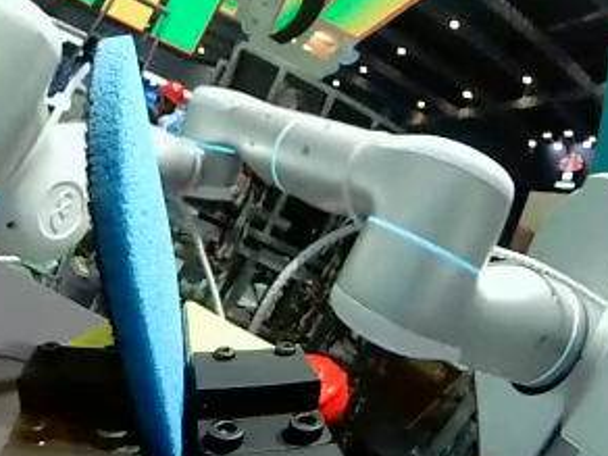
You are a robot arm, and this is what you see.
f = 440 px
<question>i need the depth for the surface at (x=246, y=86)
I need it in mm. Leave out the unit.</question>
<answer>2244</answer>
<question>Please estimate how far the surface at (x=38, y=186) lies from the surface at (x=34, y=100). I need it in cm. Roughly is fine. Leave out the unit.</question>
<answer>6</answer>
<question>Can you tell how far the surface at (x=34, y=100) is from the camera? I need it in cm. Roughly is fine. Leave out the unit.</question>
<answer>21</answer>
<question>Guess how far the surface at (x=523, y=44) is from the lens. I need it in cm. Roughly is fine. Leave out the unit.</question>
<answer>579</answer>
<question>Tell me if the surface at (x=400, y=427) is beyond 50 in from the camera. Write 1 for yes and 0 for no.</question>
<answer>1</answer>
